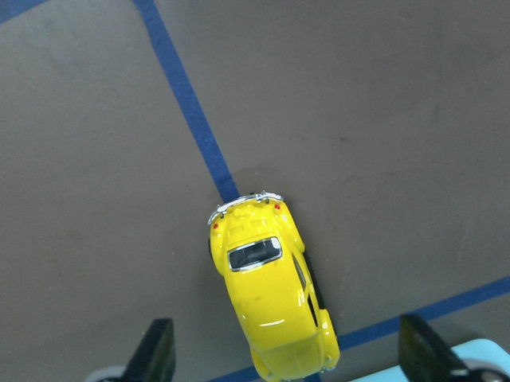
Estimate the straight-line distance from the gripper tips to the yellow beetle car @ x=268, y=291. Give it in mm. The straight-line distance between the gripper tips and the yellow beetle car @ x=268, y=291 is 19mm.
